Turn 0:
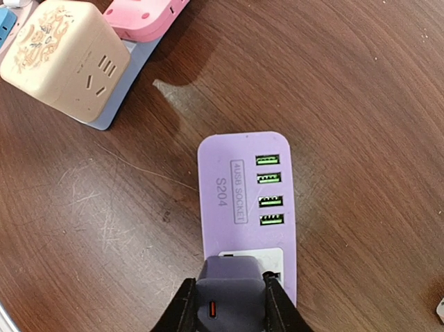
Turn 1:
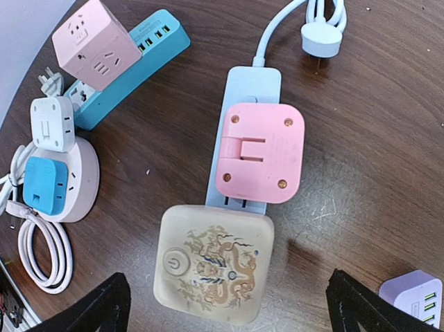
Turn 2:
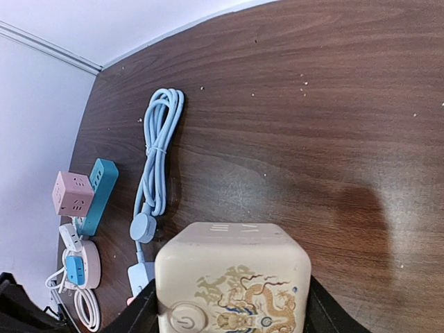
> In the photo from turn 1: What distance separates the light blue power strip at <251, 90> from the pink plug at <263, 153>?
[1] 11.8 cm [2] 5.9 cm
2
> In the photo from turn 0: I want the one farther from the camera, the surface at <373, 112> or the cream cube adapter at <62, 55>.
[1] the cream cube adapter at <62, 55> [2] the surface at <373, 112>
2
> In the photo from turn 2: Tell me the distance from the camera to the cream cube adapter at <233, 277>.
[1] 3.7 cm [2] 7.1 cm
2
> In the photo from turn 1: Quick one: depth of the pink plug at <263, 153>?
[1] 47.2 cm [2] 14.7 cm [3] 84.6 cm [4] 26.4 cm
2
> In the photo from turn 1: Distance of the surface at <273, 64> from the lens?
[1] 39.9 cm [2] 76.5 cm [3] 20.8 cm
3
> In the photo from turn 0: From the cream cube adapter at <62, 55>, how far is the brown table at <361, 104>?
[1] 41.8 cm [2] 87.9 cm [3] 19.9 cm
3
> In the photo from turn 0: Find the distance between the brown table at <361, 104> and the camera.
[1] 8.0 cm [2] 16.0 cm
2
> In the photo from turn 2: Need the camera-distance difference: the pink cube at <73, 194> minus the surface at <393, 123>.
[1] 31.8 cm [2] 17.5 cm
2
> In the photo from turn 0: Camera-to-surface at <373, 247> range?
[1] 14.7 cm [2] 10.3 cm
1
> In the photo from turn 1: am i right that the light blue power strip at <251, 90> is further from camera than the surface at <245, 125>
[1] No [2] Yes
2
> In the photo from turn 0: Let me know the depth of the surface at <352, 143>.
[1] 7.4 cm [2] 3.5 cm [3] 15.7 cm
3
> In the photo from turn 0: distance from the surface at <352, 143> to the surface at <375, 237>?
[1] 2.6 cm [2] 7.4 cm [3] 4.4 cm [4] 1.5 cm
2
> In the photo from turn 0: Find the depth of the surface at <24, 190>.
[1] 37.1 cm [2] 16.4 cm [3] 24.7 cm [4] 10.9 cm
2
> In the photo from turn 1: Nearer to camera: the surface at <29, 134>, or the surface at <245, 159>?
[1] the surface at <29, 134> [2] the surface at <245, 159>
2
